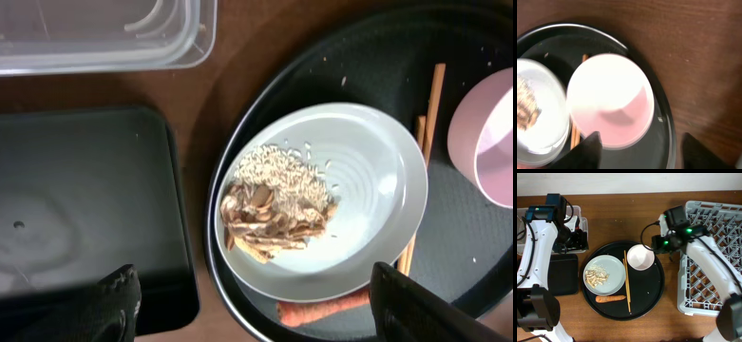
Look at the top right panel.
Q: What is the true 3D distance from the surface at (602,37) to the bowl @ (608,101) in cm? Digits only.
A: 9.9
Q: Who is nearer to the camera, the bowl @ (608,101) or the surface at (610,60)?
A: surface at (610,60)
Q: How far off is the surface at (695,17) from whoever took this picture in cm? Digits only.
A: 20.6
